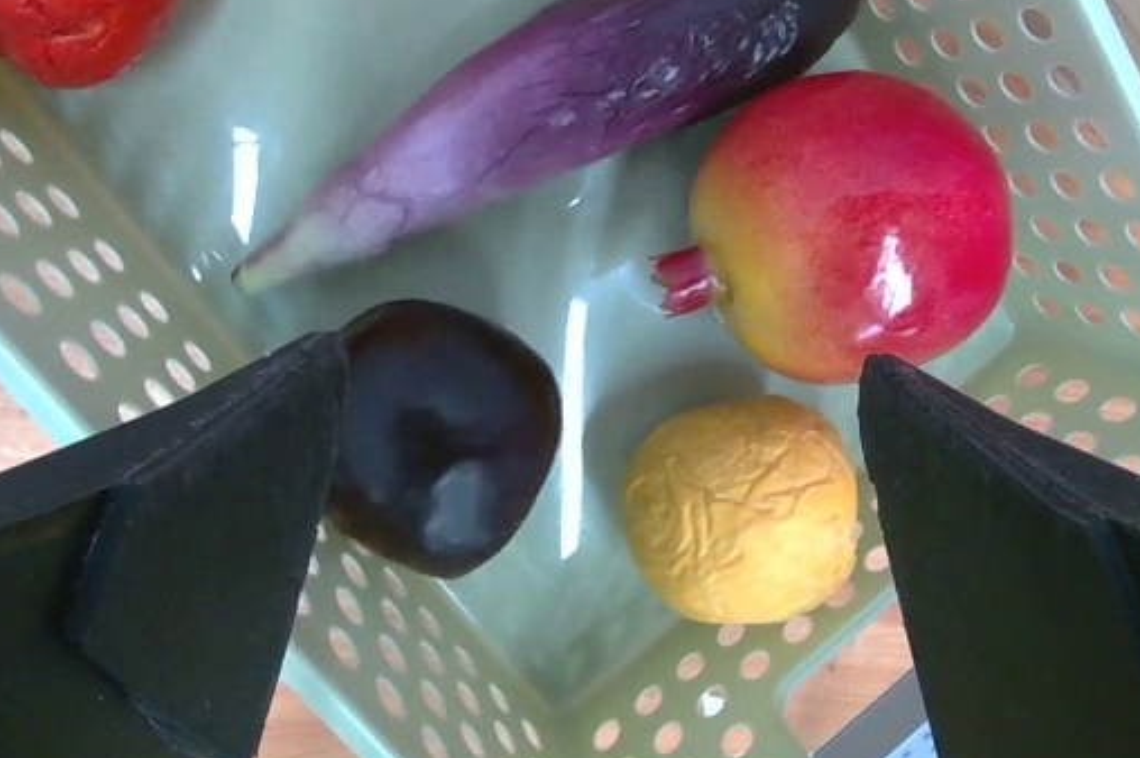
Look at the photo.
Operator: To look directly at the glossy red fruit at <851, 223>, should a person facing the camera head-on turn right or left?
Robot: left
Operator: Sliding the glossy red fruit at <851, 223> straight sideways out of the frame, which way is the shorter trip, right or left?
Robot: right
